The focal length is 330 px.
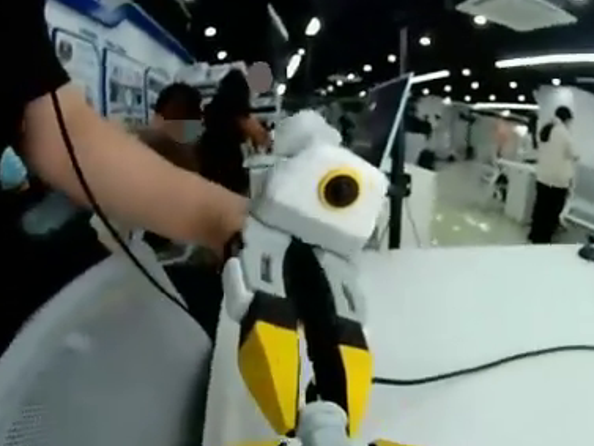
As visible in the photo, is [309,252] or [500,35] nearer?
[309,252]

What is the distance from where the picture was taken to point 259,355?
135 millimetres

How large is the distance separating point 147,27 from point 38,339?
371.9 cm

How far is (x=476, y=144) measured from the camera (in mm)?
5526

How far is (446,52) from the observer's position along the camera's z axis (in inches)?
184.41

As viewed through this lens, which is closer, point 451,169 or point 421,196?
point 421,196

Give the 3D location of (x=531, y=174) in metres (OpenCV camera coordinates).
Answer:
(2.963, -0.764, 3.497)

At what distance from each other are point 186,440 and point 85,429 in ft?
0.39

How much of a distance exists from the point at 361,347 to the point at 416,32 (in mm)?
5500

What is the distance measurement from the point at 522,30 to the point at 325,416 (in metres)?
5.38

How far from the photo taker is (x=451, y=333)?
1.368ft

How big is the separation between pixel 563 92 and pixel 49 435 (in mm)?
6248

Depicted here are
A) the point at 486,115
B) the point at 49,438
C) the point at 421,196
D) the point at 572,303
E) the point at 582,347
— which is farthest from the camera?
the point at 486,115

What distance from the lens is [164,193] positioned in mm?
306

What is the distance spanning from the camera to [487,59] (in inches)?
177.36

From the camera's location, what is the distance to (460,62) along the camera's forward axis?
4.85 metres

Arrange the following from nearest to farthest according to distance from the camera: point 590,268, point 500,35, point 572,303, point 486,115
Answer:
point 572,303, point 590,268, point 500,35, point 486,115

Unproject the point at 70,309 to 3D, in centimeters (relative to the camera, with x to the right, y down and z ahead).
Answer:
(-21.5, 7.1, 25.3)

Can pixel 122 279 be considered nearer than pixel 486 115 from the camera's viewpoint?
Yes

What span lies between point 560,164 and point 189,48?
4.69 m

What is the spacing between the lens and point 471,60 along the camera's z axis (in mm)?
4716

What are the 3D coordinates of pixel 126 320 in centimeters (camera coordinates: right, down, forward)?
(-18.4, 9.7, 31.3)

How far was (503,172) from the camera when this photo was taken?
13.642ft
